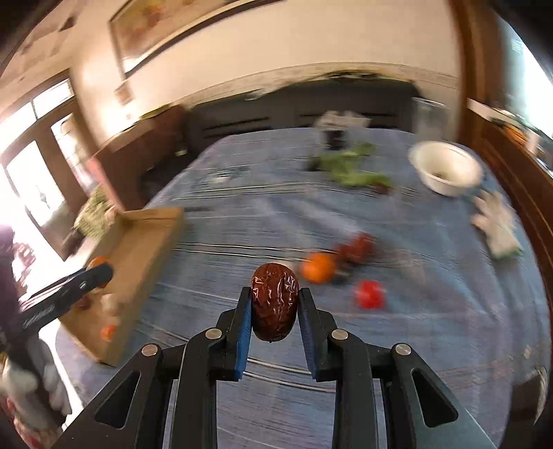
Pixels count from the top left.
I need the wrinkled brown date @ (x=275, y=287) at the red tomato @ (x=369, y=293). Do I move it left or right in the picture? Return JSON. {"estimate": "right"}
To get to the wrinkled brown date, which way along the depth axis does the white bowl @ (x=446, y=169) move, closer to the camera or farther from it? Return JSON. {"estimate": "closer"}
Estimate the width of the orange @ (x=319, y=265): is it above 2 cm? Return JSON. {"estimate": true}
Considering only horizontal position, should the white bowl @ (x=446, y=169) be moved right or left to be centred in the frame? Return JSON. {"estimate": "left"}
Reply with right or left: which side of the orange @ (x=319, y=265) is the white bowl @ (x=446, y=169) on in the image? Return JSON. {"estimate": "right"}
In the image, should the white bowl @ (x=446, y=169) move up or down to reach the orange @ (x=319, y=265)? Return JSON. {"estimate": "down"}
